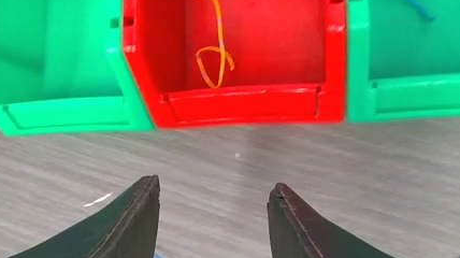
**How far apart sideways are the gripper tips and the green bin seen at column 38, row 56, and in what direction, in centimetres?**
Left by 13.9 centimeters

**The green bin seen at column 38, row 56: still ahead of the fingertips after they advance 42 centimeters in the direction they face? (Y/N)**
N

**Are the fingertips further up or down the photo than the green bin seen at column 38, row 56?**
Down

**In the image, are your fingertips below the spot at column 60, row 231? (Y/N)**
N

